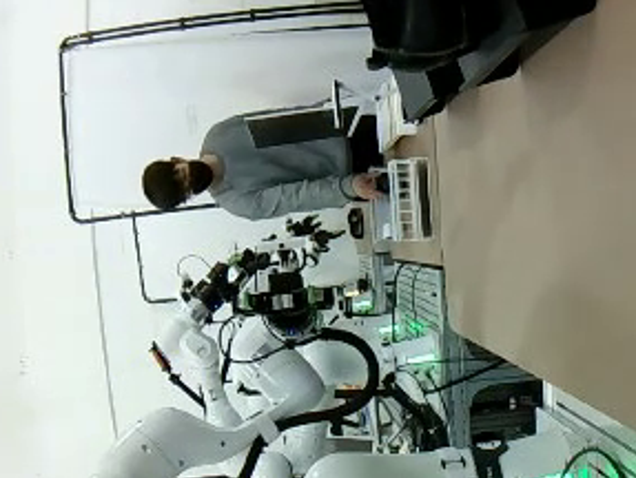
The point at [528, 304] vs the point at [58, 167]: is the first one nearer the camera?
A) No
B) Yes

B) Yes

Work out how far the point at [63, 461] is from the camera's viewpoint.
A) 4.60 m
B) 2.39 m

A) 4.60 m

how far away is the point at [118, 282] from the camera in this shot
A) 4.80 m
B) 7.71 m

A) 4.80 m

